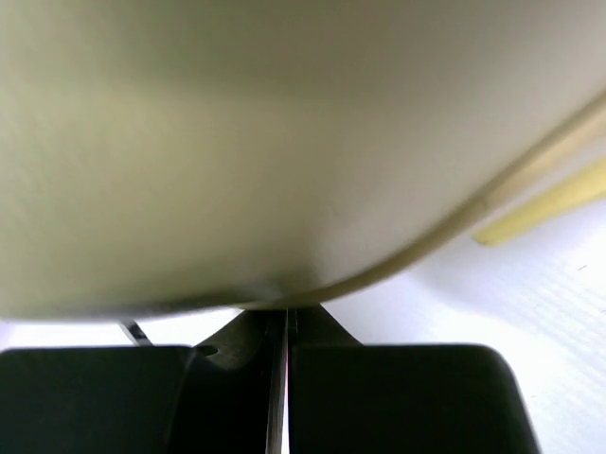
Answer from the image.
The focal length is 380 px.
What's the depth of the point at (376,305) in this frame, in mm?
I'd say 230 millimetres.
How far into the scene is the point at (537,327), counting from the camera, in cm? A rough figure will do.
About 18 centimetres from the camera.
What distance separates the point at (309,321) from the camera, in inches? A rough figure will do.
Somewhere near 4 inches.
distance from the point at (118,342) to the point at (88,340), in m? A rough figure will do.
Close to 0.06 metres.
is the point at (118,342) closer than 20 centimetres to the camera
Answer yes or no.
No.
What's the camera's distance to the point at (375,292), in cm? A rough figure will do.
Around 23 centimetres.
